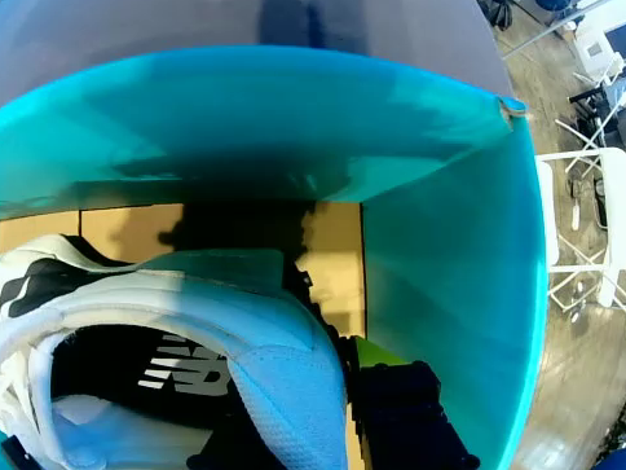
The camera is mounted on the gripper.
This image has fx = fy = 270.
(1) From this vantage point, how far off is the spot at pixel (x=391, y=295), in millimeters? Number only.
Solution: 151
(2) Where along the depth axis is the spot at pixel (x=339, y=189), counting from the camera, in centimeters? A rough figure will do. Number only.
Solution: 15
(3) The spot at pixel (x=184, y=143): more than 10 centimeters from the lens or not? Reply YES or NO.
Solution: NO
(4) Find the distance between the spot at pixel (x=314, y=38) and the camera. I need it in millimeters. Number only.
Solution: 194
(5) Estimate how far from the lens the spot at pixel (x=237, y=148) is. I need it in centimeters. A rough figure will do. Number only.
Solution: 9
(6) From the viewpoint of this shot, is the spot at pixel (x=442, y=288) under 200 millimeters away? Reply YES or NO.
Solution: YES
